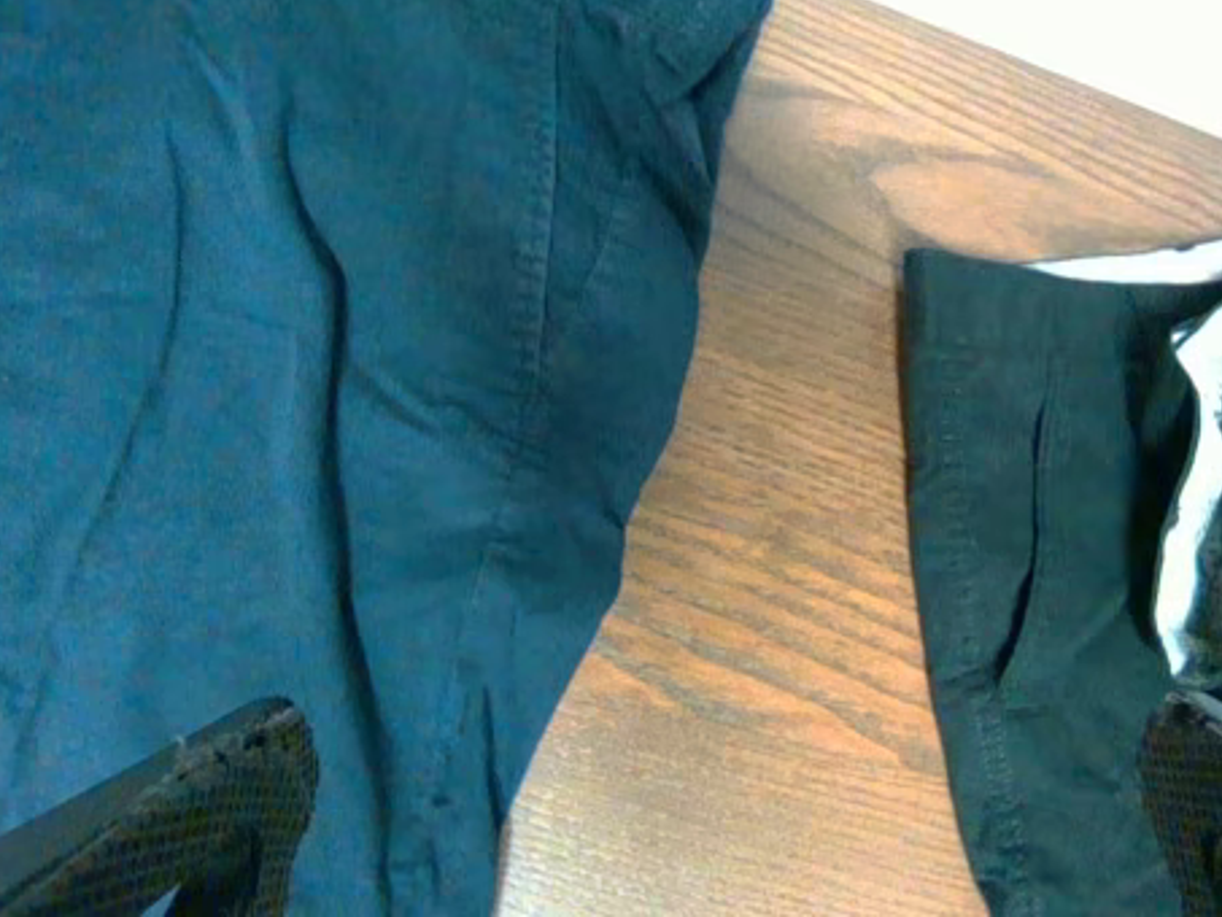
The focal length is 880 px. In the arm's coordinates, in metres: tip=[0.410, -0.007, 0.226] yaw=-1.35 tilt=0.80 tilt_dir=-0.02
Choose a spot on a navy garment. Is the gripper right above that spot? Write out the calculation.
Navy garment: at (289, 184)
Where the gripper would land: (567, 725)
Gap right in the image ≈ -0.100 m
Gap up in the image ≈ 0.157 m
Image right, in the arm's axes = (cos(yaw), sin(yaw)) = (cos(-1.35), sin(-1.35)) = (0.219, -0.976)
Image up, in the arm's axes = (-sin(yaw), cos(yaw)) = (0.976, 0.219)
Move = gap right × image right + gap up × image up = -0.100 × (0.219, -0.976) + 0.157 × (0.976, 0.219) = (0.131, 0.132) m
New position = tip + move = (0.410, -0.007) + (0.131, 0.132) = (0.541, 0.125) m
Length of the move = √(0.131² + 0.132²) = 0.186 m
Lined up (within 0.02 m)? 0.186 ≥ 0.02, so no
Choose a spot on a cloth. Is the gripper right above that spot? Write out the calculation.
Cloth: at (1177, 494)
Where the gripper would land: (567, 725)
Gap right in the image ≈ 0.251 m
Gap up in the image ≈ 0.096 m
Image right, in the arm's axes = (cos(yaw), sin(yaw)) = (cos(-1.35), sin(-1.35)) = (0.219, -0.976)
Image up, in the arm's axes = (-sin(yaw), cos(yaw)) = (0.976, 0.219)
Move = gap right × image right + gap up × image up = 0.251 × (0.219, -0.976) + 0.096 × (0.976, 0.219) = (0.149, -0.224) m
New position = tip + move = (0.410, -0.007) + (0.149, -0.224) = (0.559, -0.231) m
Length of the move = √(0.149² + (-0.224)²) = 0.269 m
Lined up (within 0.02 m)? 0.269 ≥ 0.02, so no
